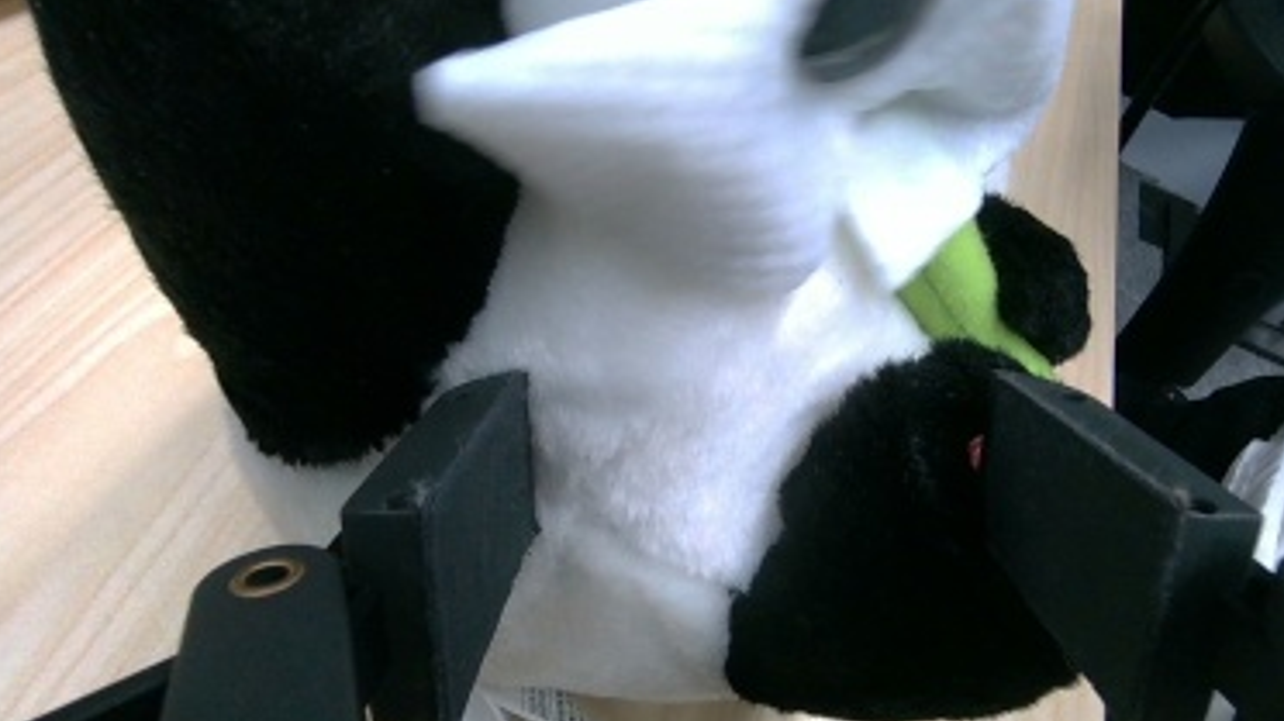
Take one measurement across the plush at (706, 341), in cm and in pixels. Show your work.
Actual size ~ 14.1 cm
Opposite edges: (198, 341), (1082, 341)
Apparent size = 1082 - 198 = 884 px
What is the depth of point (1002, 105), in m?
0.108
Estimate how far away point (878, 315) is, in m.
0.113
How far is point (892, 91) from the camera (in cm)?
9.6
